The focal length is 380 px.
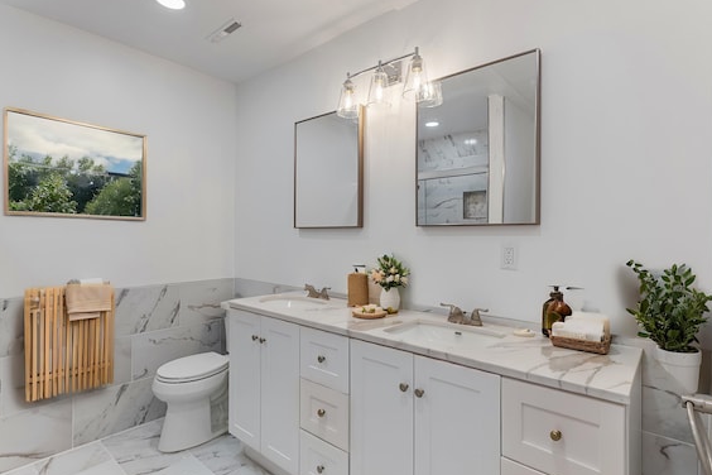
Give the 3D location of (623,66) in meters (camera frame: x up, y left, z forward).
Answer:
(0.64, -1.00, 1.42)

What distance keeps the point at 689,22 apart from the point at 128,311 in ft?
10.6

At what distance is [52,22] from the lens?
2.32 metres

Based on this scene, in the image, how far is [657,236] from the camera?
1.34 m

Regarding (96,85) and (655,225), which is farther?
(96,85)

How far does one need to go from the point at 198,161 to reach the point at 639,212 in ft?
9.28

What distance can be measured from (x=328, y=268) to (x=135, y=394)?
161 cm

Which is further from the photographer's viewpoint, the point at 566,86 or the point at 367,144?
the point at 367,144

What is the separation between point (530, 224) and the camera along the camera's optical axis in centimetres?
162

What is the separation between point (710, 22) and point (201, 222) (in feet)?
9.92

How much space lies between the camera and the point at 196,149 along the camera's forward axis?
2987 millimetres

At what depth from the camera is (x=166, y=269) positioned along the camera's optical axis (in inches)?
110

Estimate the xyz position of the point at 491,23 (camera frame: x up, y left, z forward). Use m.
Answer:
(0.99, -0.63, 1.77)

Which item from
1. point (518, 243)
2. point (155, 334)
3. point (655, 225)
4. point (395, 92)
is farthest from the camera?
point (155, 334)

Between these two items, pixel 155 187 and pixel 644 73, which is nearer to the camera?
pixel 644 73

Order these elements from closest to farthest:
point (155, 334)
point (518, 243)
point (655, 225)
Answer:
1. point (655, 225)
2. point (518, 243)
3. point (155, 334)

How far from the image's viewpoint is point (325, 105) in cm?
250

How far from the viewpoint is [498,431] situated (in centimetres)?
118

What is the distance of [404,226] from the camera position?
6.83 ft

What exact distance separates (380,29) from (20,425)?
3.04 metres

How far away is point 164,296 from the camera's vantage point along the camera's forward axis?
278 centimetres

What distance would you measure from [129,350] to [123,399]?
326mm

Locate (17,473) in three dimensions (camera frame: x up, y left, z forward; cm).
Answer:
(-131, 188, 212)
